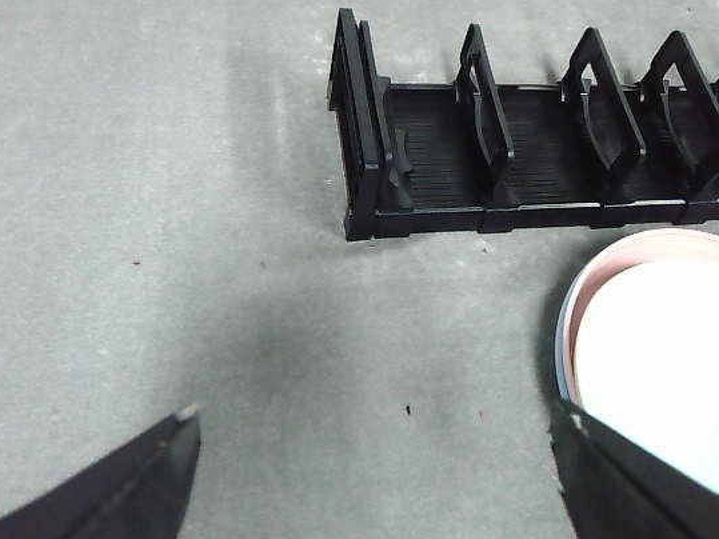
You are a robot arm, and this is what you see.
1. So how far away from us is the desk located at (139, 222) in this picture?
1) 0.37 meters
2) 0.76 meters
1
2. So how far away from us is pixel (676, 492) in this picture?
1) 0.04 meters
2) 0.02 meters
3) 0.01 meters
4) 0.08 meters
4
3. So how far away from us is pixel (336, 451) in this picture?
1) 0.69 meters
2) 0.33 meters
2
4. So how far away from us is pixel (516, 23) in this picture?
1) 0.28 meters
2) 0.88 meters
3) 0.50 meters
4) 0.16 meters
3
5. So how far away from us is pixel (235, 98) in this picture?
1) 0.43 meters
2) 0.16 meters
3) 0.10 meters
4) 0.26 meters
1
